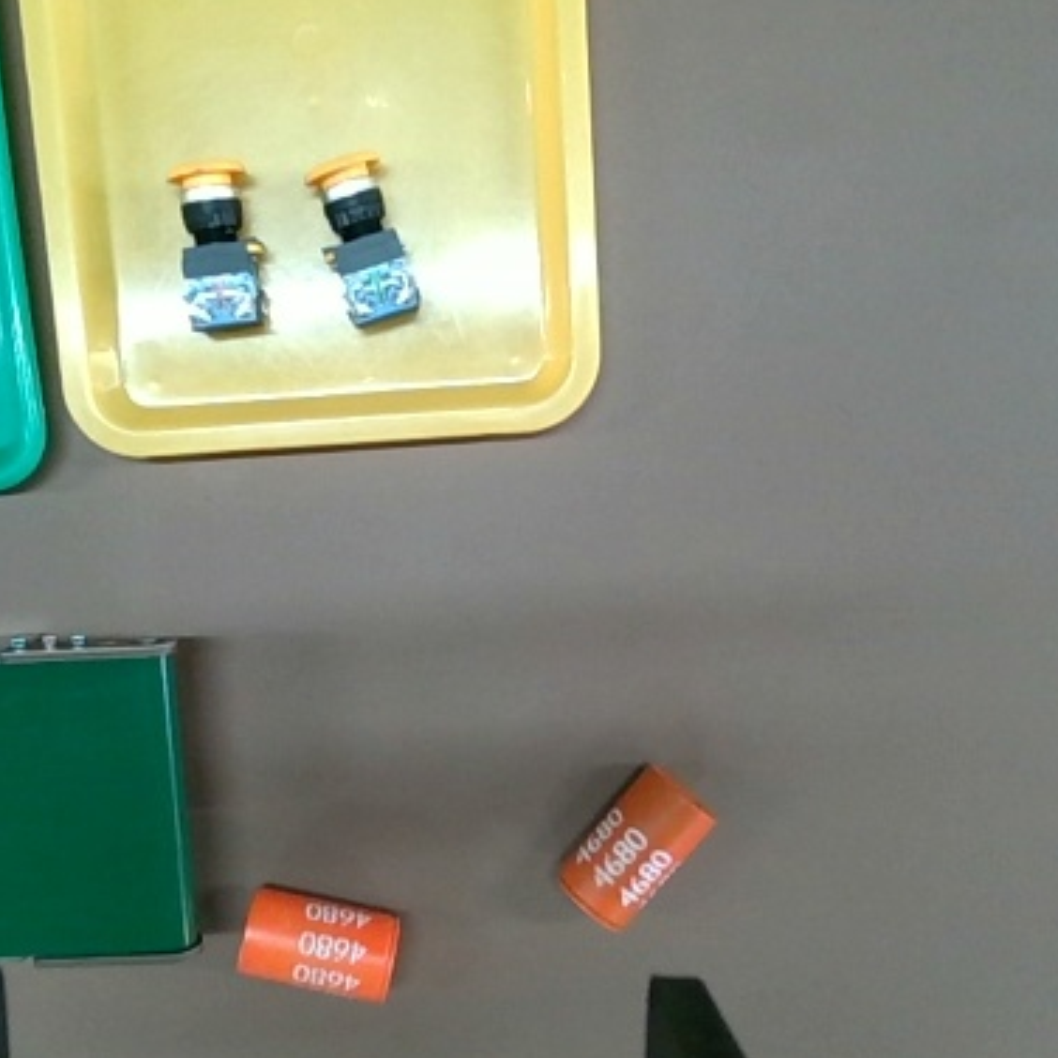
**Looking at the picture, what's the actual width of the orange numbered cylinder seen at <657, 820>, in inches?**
about 1.8 in

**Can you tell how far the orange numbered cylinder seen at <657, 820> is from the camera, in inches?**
about 22.1 in

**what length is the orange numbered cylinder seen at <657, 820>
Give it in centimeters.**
about 8.1 cm

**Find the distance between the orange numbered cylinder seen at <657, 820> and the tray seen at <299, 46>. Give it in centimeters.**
about 42.8 cm

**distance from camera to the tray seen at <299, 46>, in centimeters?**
about 53.4 cm

